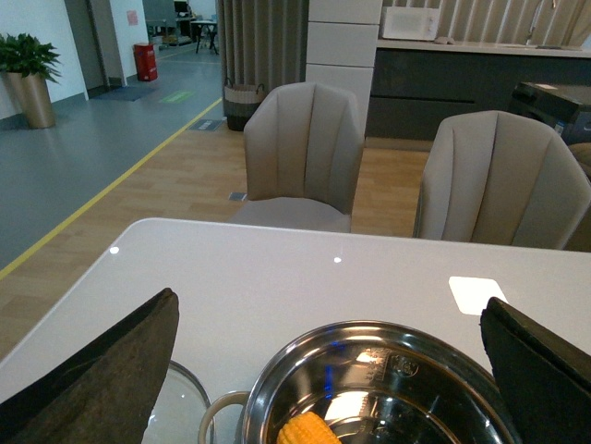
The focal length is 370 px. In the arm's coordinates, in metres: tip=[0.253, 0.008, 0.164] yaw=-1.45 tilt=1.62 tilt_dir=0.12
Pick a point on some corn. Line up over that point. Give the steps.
Corn: at (307, 427)
Where the gripper would land: below the image
Offset right in the image: about 0.010 m
Offset up in the image: about 0.136 m
Image right, in the arm's axes = (cos(yaw), sin(yaw)) = (cos(-1.45), sin(-1.45)) = (0.121, -0.993)
Image up, in the arm's axes = (-sin(yaw), cos(yaw)) = (0.993, 0.121)
Move = offset right * image right + offset up * image up = 0.010 * (0.121, -0.993) + 0.136 * (0.993, 0.121) = (0.136, 0.007) m
New position = tip + move = (0.253, 0.008) + (0.136, 0.007) = (0.389, 0.015) m
Length of the move = sqrt(0.136^2 + 0.007^2) = 0.136 m
Lined up before moving (within 0.02 m)? 0.136 >= 0.02, so no
